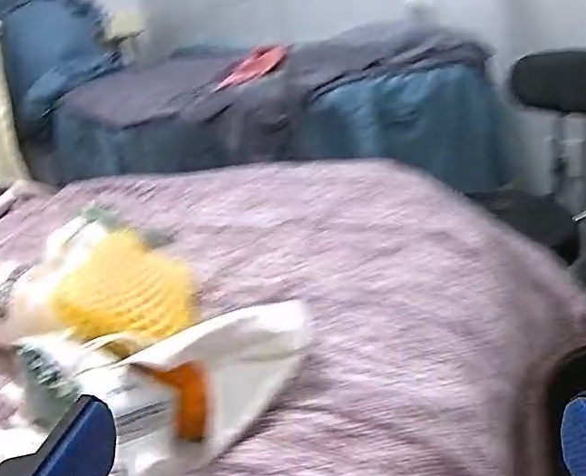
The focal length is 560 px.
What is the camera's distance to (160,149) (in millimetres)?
1202

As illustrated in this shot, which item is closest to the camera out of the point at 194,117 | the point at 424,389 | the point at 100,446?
the point at 100,446

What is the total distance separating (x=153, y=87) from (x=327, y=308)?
1.529 meters

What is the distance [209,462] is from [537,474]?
0.159m

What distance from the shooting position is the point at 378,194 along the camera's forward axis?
432 mm

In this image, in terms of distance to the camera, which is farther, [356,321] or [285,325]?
[356,321]

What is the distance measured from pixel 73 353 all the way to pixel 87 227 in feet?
0.512

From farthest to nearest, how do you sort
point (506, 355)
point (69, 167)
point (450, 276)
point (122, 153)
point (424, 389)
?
point (69, 167) → point (122, 153) → point (450, 276) → point (506, 355) → point (424, 389)

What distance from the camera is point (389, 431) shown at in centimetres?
22.6

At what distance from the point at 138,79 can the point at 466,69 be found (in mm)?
1328

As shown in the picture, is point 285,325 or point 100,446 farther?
point 285,325

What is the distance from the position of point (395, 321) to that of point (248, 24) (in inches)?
79.16

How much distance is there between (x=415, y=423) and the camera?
0.229 metres

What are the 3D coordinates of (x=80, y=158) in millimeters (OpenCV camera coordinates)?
(-750, -279, 1855)

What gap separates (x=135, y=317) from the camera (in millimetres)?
327

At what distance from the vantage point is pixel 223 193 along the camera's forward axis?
515 millimetres

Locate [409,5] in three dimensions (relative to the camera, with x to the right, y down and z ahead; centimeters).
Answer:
(30.4, -62.6, 138.8)

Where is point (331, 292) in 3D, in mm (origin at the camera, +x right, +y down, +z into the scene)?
(22, 32, 326)

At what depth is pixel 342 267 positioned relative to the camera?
34.5cm

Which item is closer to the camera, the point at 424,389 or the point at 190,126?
the point at 424,389

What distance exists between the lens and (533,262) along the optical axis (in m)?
0.410

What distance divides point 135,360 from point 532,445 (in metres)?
0.201

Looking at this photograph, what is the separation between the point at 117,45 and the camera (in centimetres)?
276.4
